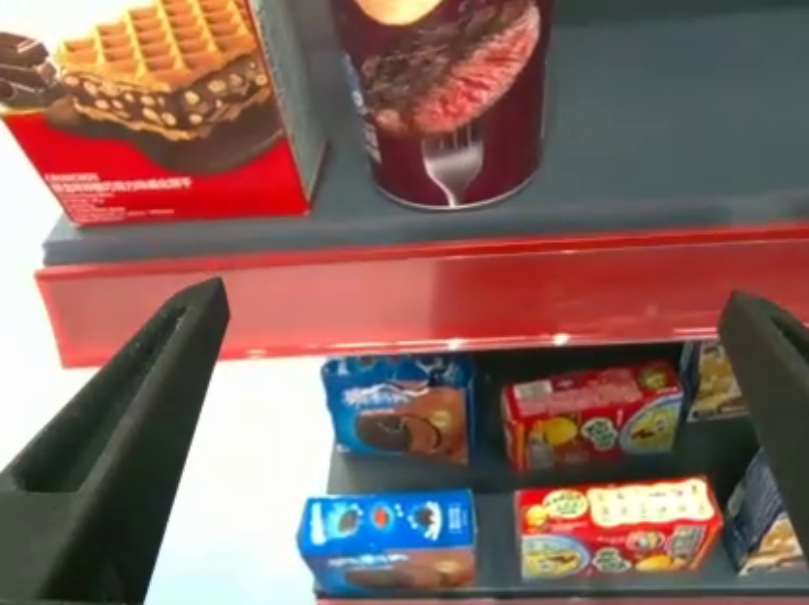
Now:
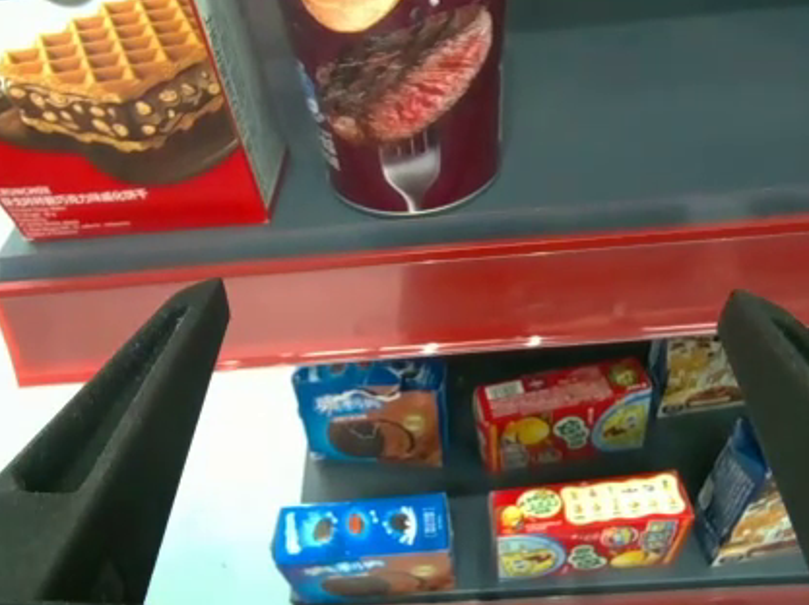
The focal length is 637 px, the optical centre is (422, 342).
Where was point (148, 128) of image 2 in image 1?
[195, 118]
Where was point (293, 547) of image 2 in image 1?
[319, 538]
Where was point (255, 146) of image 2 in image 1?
[298, 137]
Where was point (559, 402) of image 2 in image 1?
[588, 403]
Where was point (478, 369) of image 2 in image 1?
[507, 367]
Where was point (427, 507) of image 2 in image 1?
[453, 503]
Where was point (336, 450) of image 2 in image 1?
[363, 443]
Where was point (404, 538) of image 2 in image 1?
[429, 533]
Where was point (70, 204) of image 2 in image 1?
[117, 191]
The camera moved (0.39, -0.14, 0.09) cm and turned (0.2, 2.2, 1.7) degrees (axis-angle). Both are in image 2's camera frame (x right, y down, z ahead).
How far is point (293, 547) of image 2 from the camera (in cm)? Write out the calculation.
In image 1: (319, 538)
Lens distortion: small
Corrected for the turn = (319, 538) rotated by (-0.2, -2.2, -1.7) degrees = (300, 545)
Shift in x = 300 - 293 = 7 px, too small to triangulate
Depth ~ 45.0 cm
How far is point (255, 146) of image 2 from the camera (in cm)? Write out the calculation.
In image 1: (298, 137)
Lens distortion: small
Corrected for the turn = (298, 137) rotated by (-0.2, -2.2, -1.7) degrees = (267, 142)
Shift in x = 267 - 255 = 12 px
Pixels from centre = 267 - 422 = -155 px
Depth = (focal length * move right - pixels from centre * move ahead) / shift = (637 * 0.39 - (-155) * 0.09) / 12 = (248.43 - (-13.95)) / 12 = 262.38 / 12 = 21.9 cm
